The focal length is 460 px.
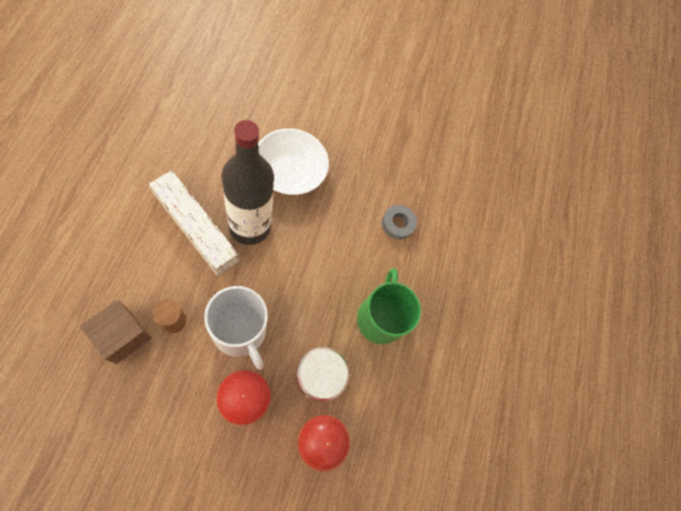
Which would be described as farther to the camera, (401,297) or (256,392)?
(401,297)

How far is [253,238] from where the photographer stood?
81.3 cm

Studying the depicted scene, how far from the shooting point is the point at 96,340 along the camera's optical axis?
683 mm

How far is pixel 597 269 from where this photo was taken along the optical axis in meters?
0.946

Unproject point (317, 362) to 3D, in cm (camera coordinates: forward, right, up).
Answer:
(75.5, -3.7, -17.4)

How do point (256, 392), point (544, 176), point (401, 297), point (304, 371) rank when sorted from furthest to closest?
point (544, 176), point (401, 297), point (304, 371), point (256, 392)

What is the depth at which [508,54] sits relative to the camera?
1.103m

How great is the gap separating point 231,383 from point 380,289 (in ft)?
0.921

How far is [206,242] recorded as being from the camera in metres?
0.784

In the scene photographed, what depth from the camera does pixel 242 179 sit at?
640 mm

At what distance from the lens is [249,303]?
0.778m

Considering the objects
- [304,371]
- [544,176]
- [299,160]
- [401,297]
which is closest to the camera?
[304,371]

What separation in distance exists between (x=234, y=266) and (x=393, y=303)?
0.292m

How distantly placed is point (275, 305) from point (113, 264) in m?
0.281

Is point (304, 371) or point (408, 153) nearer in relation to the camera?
point (304, 371)

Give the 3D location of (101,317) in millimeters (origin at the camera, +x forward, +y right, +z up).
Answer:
(695, -357, -93)

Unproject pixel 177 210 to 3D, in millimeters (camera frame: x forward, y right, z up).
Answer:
(794, -279, 77)

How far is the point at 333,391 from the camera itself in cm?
74.4

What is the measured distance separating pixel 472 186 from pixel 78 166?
756 mm

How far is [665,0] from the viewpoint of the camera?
1271 millimetres

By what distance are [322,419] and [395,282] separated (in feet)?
0.800

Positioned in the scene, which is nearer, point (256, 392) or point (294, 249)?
point (256, 392)

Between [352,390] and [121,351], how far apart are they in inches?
14.58
